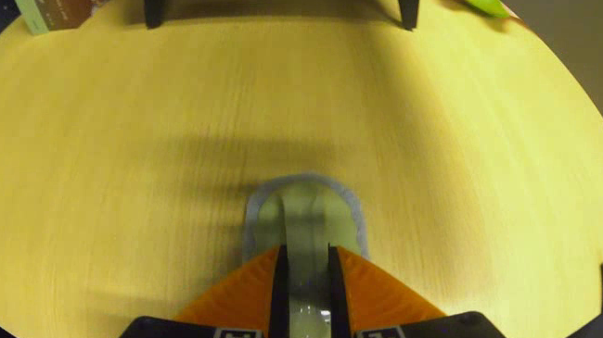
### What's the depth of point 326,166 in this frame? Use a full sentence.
The distance from the camera to point 326,166 is 23.1 cm.

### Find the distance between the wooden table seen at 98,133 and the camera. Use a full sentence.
In camera coordinates, the wooden table seen at 98,133 has a depth of 24.5 cm.

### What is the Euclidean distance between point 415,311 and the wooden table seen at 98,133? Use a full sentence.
The distance of point 415,311 from the wooden table seen at 98,133 is about 29.4 cm.

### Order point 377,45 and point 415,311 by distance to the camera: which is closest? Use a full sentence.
Checking point 377,45 against point 415,311, the one with less depth is point 415,311.

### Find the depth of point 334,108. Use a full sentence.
Point 334,108 sits 25.9 cm from the camera.

